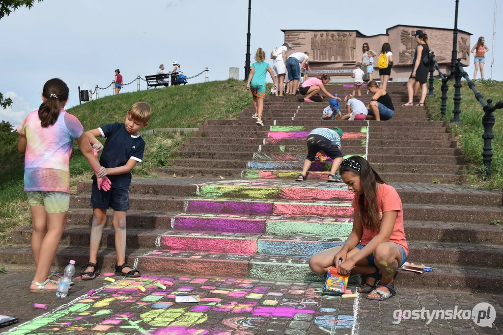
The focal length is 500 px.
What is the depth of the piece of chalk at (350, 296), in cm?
435.9
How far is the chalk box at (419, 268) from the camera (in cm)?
471.5
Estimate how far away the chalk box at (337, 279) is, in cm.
439.5
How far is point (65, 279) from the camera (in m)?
4.359
